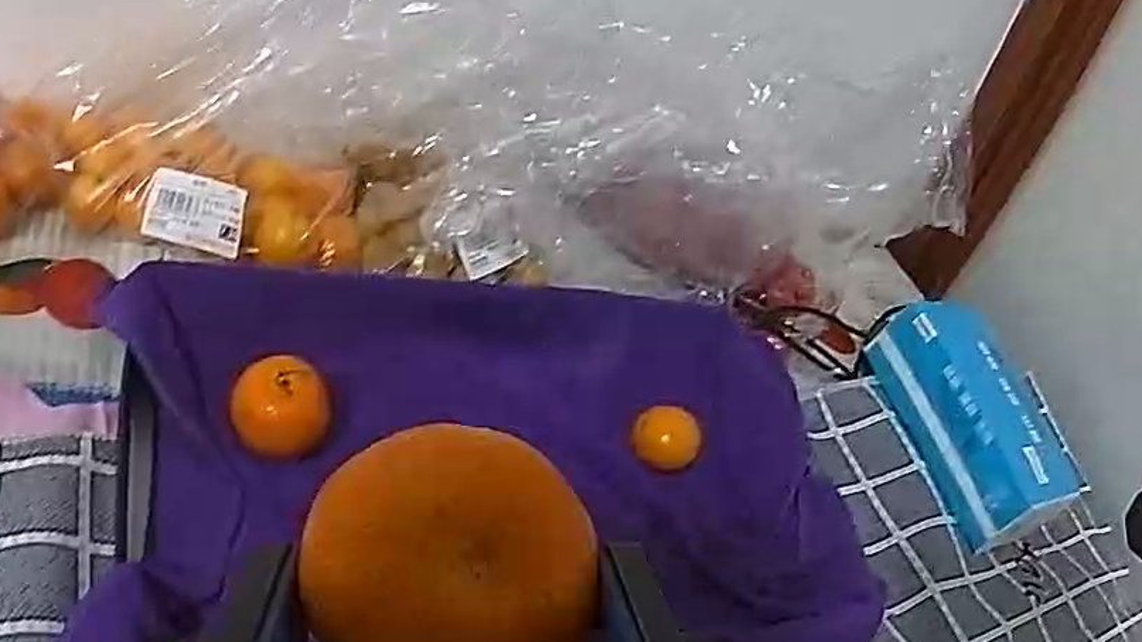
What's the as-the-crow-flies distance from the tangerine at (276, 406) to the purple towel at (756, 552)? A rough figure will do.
24 cm
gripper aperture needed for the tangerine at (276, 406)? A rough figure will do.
4 cm
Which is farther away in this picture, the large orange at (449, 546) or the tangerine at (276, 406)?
the tangerine
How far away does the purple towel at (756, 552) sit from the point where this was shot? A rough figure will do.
40 cm
